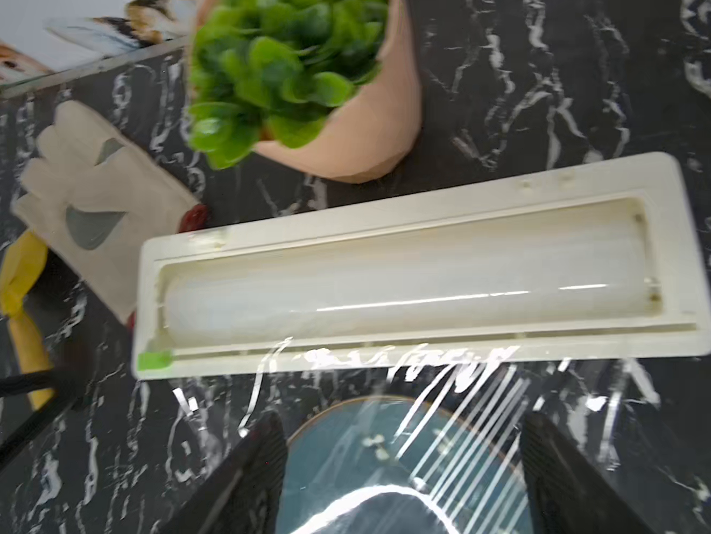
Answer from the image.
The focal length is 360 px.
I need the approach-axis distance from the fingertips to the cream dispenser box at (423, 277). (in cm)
12.4 cm.
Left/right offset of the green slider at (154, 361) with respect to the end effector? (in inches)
Left: 7.4 in.
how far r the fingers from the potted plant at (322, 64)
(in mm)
156 mm.
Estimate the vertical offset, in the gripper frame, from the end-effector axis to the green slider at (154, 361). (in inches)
Down: 4.6 in.
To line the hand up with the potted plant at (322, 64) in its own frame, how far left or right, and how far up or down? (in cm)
Left: 4.2 cm, then up: 7.4 cm.
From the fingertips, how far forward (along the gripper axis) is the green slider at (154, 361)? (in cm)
13.5 cm.
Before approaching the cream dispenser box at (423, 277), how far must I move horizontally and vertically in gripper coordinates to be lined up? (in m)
Right: 0.010 m, then down: 0.039 m.
